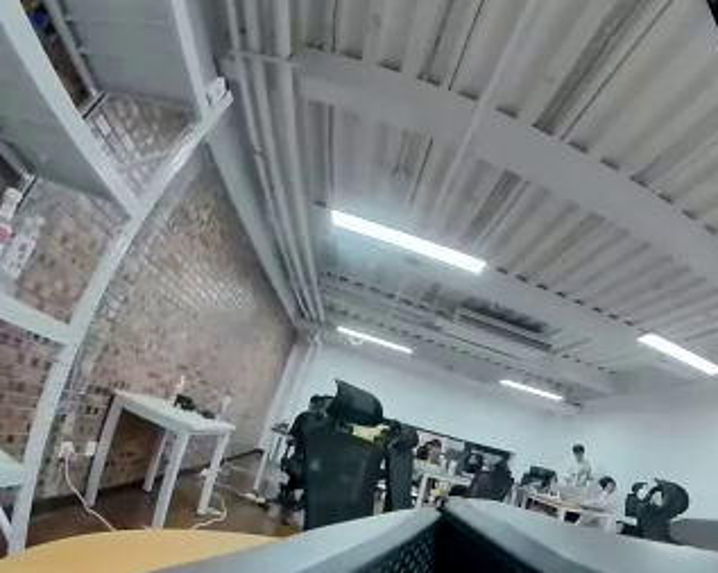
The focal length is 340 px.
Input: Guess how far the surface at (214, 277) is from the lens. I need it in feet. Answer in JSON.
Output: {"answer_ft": 8.9}
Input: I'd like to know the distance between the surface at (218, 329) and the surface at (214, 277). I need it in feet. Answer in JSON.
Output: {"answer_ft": 1.8}
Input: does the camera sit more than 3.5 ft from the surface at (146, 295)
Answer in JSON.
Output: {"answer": true}
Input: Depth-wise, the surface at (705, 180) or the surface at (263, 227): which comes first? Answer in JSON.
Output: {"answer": "surface at (705, 180)"}
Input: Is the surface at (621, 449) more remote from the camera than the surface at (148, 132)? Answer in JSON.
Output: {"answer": true}
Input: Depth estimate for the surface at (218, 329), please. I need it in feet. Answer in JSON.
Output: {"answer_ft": 9.9}
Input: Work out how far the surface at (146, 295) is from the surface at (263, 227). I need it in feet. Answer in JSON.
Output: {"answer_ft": 4.6}
